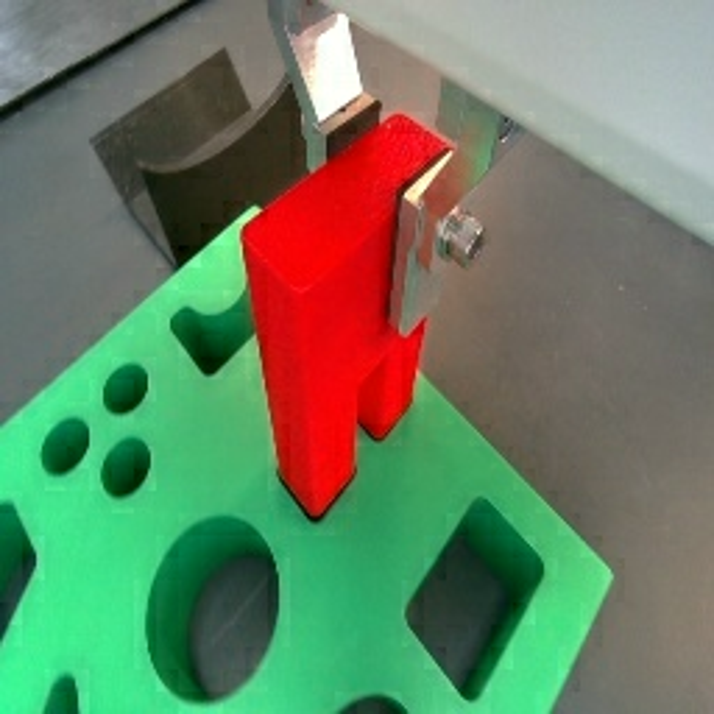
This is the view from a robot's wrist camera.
- How far away from the viewer does the point at (336, 191) sit in centimetres? No need to be exact.
- Approx. 12 centimetres.
- How far back from the lens is the point at (126, 90) in centimetres? No need to be exact.
- Approx. 39 centimetres.
- How far away does the point at (411, 168) sit from the point where this was shot in centimetres? No need to be exact.
- Approx. 12 centimetres.
- Estimate the real-world distance between the point at (126, 90) and the point at (336, 191). Give it in centimetres. No need to be exact.
- Approx. 37 centimetres.
- I need the actual distance from the point at (601, 302) to the point at (567, 216), not the on-screen one. Give it in centimetres. No need to be exact.
- Approx. 6 centimetres.
